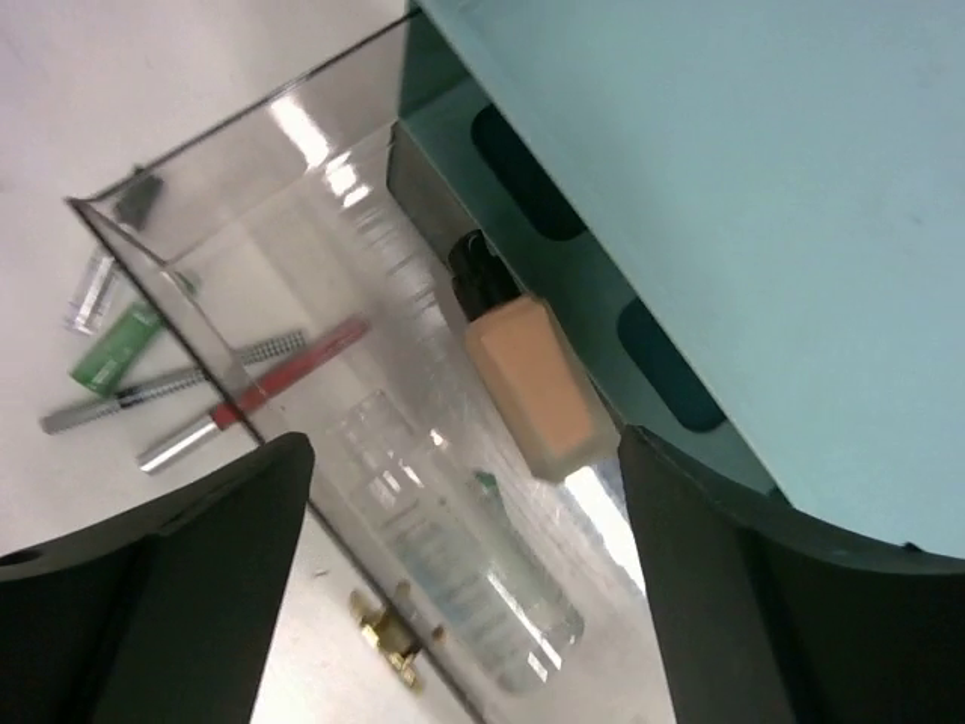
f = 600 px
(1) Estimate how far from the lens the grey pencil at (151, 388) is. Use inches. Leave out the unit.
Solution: 11.8
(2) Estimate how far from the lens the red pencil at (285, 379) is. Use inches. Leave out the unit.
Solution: 12.3
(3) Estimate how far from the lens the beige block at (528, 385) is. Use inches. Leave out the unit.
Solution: 8.8
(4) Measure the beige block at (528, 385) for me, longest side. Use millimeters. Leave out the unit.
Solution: 68
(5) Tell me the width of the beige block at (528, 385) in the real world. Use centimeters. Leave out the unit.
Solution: 3.7
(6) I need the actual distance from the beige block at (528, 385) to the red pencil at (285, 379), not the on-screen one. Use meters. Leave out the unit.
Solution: 0.150
